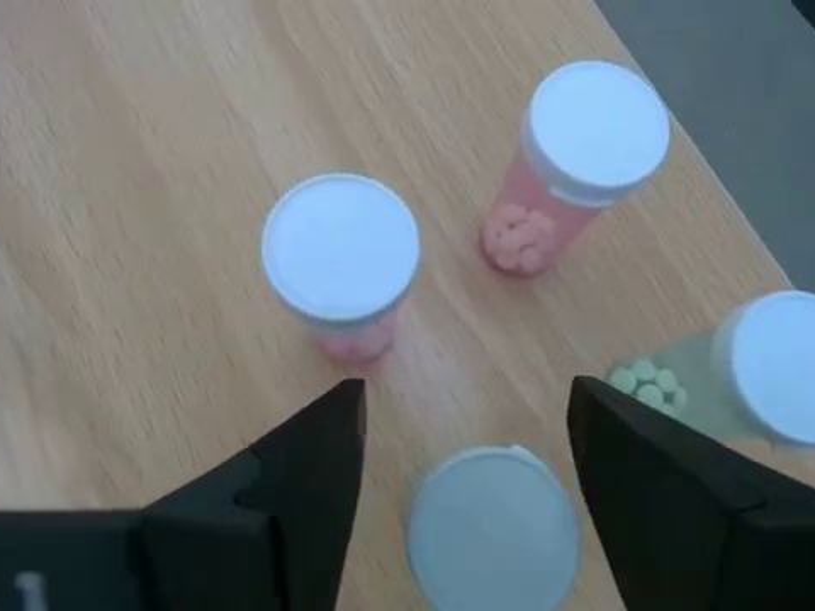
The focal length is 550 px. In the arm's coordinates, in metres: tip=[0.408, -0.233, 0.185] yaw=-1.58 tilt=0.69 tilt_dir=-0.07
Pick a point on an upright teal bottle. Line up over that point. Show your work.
Upright teal bottle: at (491, 518)
Where the gripper would land: (451, 425)
Offset right in the image ~ -0.001 m
Offset up in the image ~ -0.021 m
Image right, in the arm's axes = (cos(yaw), sin(yaw)) = (cos(-1.58), sin(-1.58)) = (-0.009, -1.000)
Image up, in the arm's axes = (-sin(yaw), cos(yaw)) = (1.000, -0.009)
Move = offset right * image right + offset up * image up = -0.001 * (-0.009, -1.000) + (-0.021) * (1.000, -0.009) = (-0.021, 0.001) m
New position = tip + move = (0.408, -0.233) + (-0.021, 0.001) = (0.387, -0.232) m
Distance to move = sqrt((-0.021)**2 + 0.001**2) = 0.021 m
Lined up to begin with (within 0.02 m)? 0.021 >= 0.02, so no
